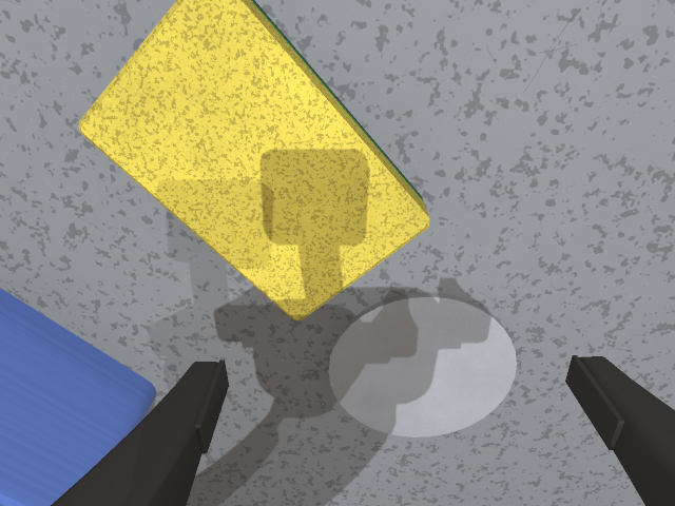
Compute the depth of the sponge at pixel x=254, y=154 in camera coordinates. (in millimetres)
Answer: 153 millimetres
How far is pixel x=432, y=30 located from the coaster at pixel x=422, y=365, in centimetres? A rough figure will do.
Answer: 15 centimetres
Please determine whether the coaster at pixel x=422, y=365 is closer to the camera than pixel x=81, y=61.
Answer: nope
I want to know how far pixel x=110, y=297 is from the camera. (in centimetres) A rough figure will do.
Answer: 22 centimetres
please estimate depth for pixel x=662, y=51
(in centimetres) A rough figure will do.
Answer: 16 centimetres
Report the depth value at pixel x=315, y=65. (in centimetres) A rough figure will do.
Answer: 16 centimetres
